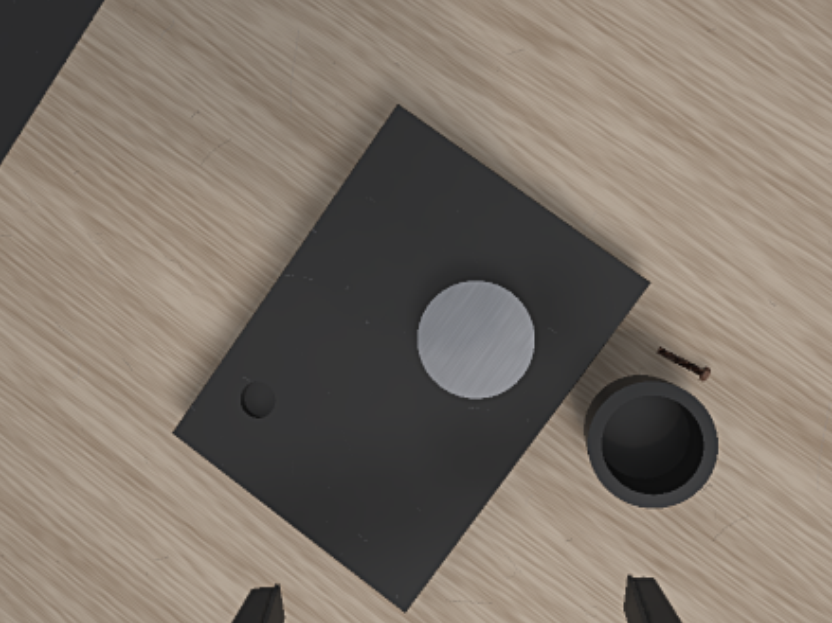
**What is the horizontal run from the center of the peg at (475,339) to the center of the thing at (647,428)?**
0.067 meters

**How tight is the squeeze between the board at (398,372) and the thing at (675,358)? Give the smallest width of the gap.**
0.017 meters

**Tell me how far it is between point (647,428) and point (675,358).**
0.027 meters

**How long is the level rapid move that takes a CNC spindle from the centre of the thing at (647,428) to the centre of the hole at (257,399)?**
0.139 meters

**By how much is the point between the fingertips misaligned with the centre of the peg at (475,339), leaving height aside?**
0.046 meters

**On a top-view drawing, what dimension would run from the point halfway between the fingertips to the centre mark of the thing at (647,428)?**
0.053 meters

